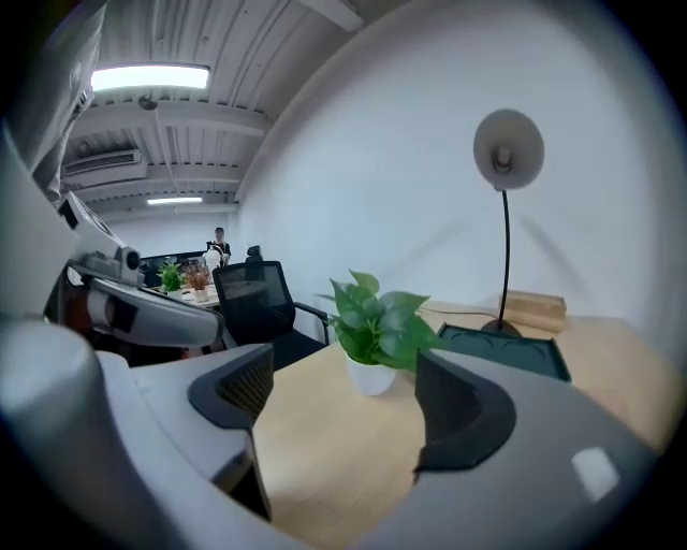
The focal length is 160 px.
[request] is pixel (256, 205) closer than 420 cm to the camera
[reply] Yes
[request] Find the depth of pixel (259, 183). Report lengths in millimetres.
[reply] 2176 mm
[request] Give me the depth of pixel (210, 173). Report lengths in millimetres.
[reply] 2381 mm
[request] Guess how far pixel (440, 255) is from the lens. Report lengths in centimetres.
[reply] 65.5 cm
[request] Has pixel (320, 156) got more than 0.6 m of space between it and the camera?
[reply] Yes
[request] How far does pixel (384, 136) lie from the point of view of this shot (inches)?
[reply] 28.4 in
